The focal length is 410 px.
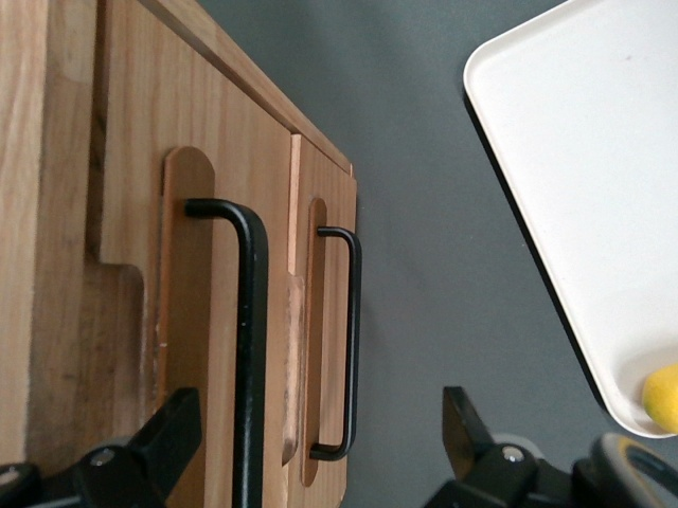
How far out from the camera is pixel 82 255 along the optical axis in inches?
4.60

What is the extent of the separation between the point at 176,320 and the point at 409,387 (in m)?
0.308

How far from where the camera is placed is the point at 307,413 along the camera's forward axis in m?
0.290

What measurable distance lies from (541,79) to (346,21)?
0.210 meters

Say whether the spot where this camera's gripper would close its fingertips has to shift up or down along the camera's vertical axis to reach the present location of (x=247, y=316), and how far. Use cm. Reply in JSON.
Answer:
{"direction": "up", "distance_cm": 3.0}

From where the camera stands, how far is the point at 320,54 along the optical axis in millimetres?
443

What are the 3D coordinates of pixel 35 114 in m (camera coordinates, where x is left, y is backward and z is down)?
(0.081, -0.106, -0.037)

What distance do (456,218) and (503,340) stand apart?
125 mm

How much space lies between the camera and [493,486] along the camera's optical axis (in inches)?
3.16

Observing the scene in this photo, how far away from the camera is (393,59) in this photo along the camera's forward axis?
1.380 ft

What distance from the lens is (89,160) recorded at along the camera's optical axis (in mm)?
120

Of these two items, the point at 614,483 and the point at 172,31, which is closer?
the point at 614,483

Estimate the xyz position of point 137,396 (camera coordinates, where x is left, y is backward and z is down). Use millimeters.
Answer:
(72, -141, 49)

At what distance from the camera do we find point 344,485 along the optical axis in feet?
1.358

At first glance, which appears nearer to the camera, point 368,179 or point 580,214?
point 580,214

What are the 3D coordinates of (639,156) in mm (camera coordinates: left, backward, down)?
(-261, -357, -87)

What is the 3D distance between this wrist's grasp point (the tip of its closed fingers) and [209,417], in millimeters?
54

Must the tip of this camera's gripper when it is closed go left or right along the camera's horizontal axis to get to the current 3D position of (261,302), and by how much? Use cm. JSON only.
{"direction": "left", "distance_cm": 2.2}

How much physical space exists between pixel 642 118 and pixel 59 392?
1.474 feet

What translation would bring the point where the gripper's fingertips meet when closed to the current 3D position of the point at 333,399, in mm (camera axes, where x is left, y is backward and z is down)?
(-1, -184, 68)

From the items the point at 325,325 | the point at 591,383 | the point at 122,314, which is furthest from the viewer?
the point at 591,383

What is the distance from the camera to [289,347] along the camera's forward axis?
0.278m

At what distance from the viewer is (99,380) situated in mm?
125

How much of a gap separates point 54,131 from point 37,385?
2.65 inches

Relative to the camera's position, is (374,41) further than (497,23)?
Yes

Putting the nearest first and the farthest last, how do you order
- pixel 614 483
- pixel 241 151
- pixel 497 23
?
pixel 614 483 → pixel 241 151 → pixel 497 23

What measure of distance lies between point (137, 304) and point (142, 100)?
0.071 meters
